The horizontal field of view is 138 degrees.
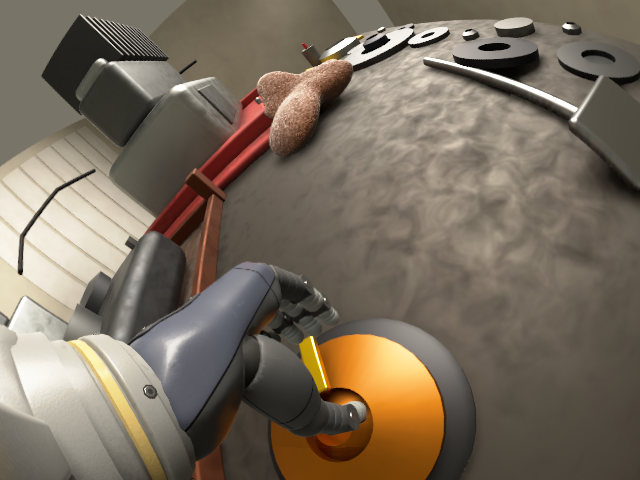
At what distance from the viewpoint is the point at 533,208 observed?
0.924ft

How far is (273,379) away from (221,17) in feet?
13.767

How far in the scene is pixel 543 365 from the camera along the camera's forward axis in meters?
0.184

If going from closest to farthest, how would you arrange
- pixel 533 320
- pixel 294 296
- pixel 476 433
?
pixel 294 296 → pixel 476 433 → pixel 533 320

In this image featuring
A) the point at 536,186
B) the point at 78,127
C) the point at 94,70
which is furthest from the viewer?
the point at 78,127

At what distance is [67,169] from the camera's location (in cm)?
199.2

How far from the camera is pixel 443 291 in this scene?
0.312 metres

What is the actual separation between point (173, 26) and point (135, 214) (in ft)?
8.790

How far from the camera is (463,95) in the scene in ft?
1.668

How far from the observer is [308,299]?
0.594 ft

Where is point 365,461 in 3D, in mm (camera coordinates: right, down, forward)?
(46, 224, 199)

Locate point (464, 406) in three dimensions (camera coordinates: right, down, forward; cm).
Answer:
(14.6, 16.8, 20.3)

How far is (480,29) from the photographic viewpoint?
26.35 inches

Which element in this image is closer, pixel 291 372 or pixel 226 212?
pixel 291 372

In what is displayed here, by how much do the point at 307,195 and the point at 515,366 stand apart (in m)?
0.563

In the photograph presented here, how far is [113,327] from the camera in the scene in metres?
0.463

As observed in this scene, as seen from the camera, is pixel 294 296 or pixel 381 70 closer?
pixel 294 296

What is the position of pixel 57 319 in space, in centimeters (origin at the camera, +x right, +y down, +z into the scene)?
(-103.9, 31.5, 64.4)

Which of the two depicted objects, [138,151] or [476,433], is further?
[138,151]

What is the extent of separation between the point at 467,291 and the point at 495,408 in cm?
14.8

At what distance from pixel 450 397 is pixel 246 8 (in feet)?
13.967

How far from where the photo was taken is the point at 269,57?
311.6cm

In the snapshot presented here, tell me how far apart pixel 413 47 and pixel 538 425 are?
1.262 m
